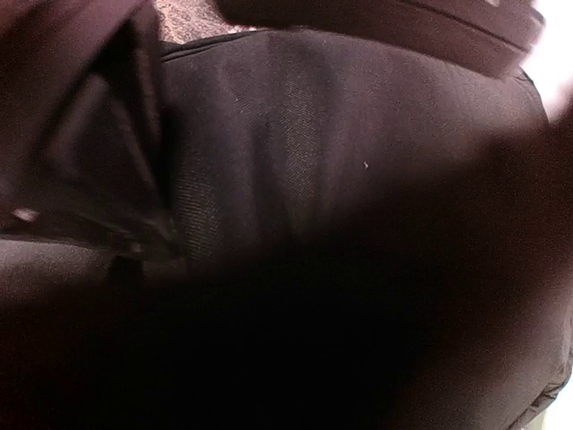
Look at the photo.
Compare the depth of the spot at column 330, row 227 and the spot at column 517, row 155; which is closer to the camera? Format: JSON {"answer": "spot at column 330, row 227"}
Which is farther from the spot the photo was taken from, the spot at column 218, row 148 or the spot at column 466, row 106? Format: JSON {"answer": "spot at column 466, row 106"}
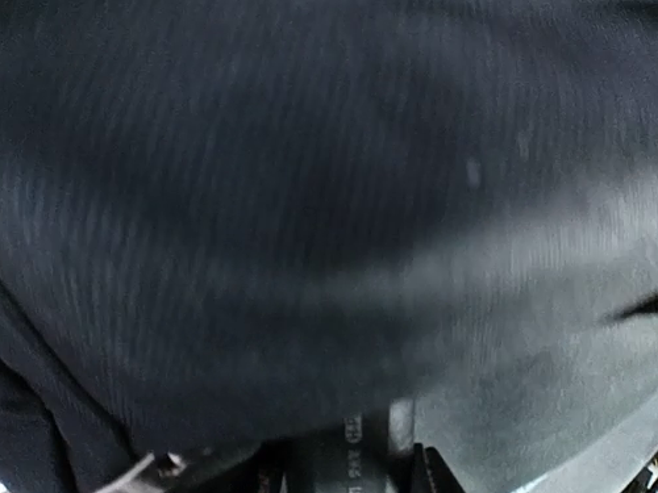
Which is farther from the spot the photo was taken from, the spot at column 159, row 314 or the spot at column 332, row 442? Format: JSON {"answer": "spot at column 332, row 442"}
